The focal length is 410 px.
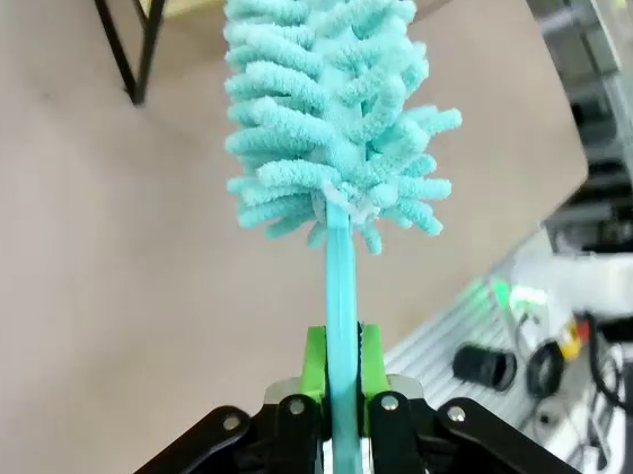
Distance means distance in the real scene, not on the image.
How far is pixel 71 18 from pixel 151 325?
1.113 feet

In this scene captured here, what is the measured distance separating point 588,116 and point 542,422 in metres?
1.718

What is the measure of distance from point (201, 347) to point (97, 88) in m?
0.284

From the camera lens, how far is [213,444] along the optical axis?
3.46 inches

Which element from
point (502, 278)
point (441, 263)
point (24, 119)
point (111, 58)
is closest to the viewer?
point (24, 119)

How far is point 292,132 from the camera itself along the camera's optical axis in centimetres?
11.5

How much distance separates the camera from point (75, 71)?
1.131 ft

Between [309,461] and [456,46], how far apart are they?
67.3cm

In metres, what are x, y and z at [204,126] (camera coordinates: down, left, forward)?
(-0.116, 0.117, 0.407)

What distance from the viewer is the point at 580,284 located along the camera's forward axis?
0.707 m

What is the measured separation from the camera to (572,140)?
76.8 centimetres

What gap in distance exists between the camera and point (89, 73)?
0.352 meters

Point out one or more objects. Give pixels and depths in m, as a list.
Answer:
- thin handle (341, 271): 0.125 m

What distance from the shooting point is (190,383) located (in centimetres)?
37.8

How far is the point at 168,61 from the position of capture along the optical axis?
0.385 meters

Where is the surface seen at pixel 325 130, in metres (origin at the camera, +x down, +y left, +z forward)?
(-0.032, -0.002, 0.117)

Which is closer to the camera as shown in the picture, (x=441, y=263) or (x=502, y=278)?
(x=441, y=263)

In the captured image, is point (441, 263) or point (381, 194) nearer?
point (381, 194)
